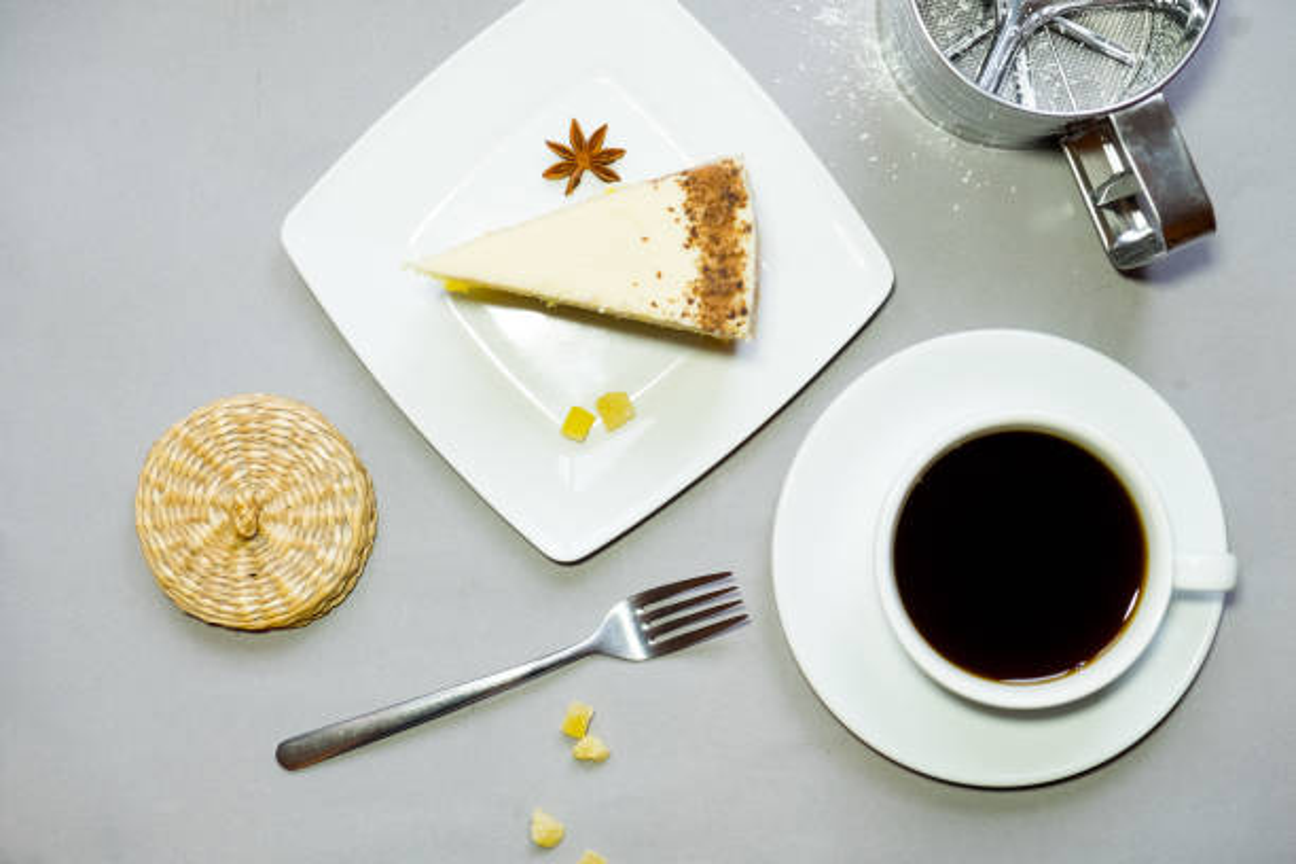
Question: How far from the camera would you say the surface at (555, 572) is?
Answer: Roughly 0.482 m from the viewpoint.

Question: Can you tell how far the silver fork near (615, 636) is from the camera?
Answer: Around 0.476 m.

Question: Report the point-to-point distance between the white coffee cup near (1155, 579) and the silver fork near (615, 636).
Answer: Estimated: 0.185 m.

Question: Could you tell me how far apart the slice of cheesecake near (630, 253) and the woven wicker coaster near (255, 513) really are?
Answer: It comes to 0.163 m.

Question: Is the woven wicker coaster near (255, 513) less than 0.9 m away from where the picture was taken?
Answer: Yes.

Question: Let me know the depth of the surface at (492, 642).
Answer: The depth is 0.484 m.

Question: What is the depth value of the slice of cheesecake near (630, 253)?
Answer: Maybe 0.460 m.

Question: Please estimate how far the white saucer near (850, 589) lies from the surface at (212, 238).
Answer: It's about 0.269 m.

